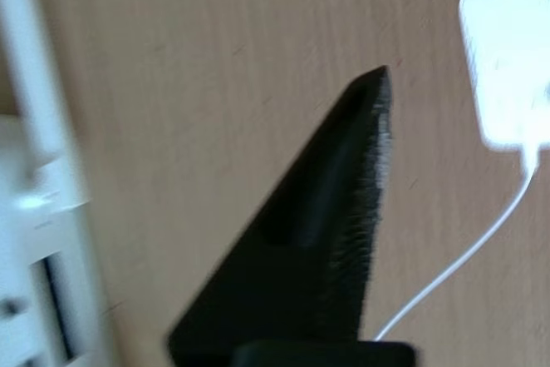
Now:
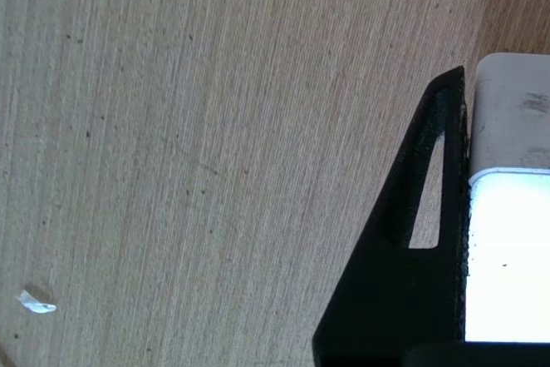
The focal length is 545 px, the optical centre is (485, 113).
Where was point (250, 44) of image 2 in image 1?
[389, 229]
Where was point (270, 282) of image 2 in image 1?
out of view
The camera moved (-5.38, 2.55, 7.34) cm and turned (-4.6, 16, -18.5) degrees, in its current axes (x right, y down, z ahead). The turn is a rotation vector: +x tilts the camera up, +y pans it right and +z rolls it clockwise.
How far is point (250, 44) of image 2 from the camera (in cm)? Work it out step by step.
In image 1: (389, 229)
Lens distortion: small
With the camera's turn undone = (389, 229) rotated by (4.6, -16, 18.5) degrees = (195, 128)
Shift in y = 128 - 44 = 84 px
Pixels from centre = 128 - 113 = 15 px
Depth = (focal length * move down - pixels from centre * move ahead) / shift = (545 * 2.55 - 15 * 7.34) / 84 = (1389.75 - 110.1) / 84 = 1279.65 / 84 = 15.2 cm
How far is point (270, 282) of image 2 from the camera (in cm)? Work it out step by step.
In image 1: out of view, so can't triangulate
Depth ~ 17.3 cm
